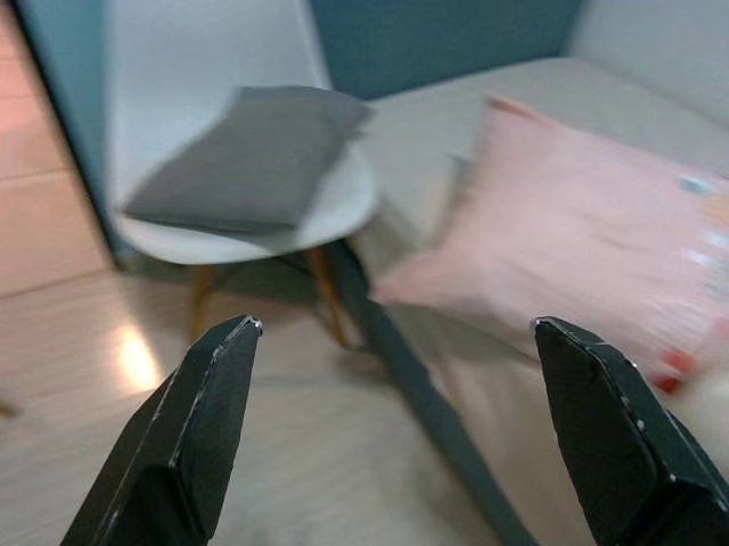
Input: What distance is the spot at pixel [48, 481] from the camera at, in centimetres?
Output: Approximately 80.4cm.
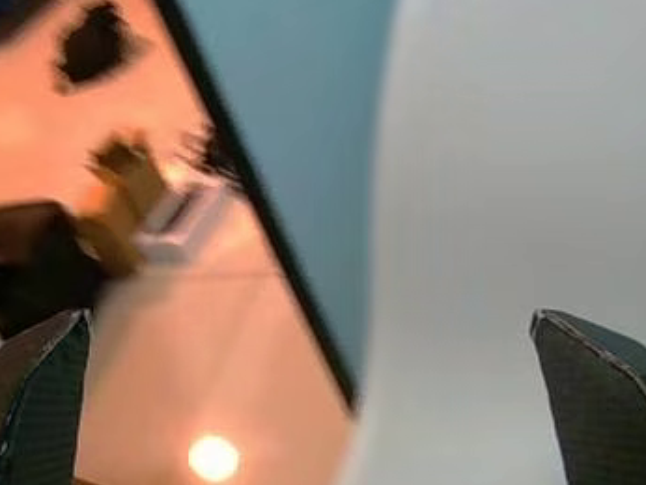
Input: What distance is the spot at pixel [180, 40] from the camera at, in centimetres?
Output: Approximately 52.3cm.
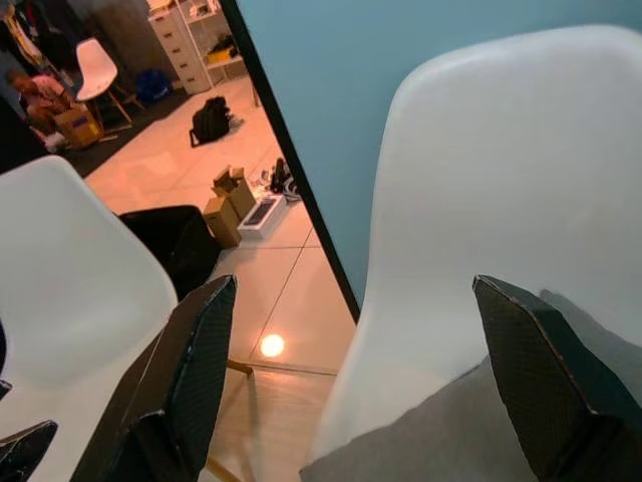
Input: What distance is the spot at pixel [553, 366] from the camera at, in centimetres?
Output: Approximately 7.6cm.
